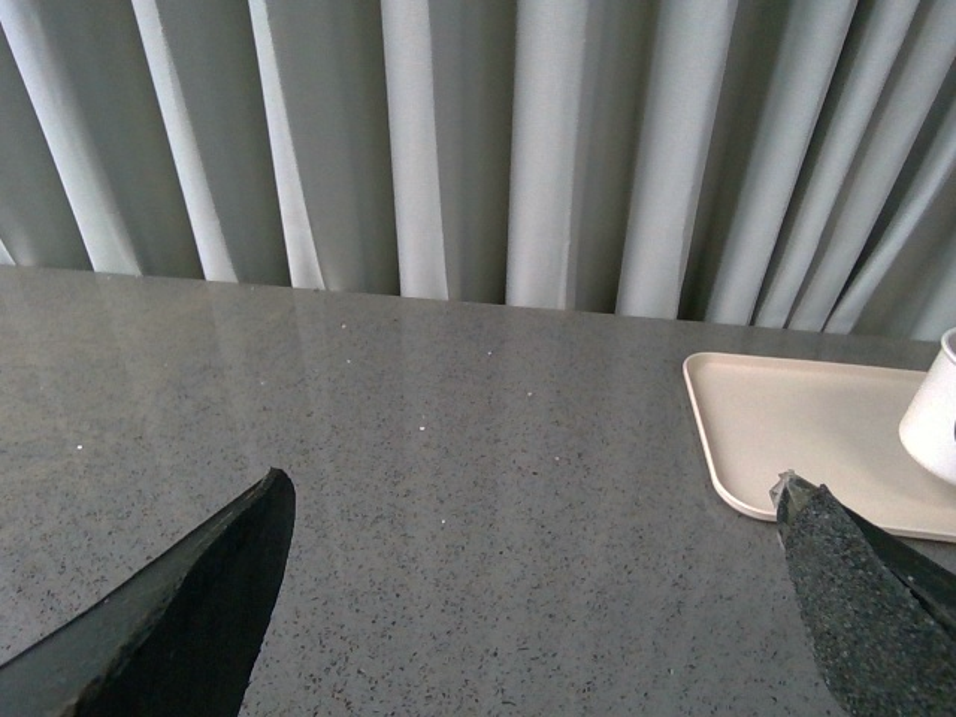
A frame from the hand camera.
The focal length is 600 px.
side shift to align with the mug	30 centimeters to the right.
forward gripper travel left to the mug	25 centimeters.
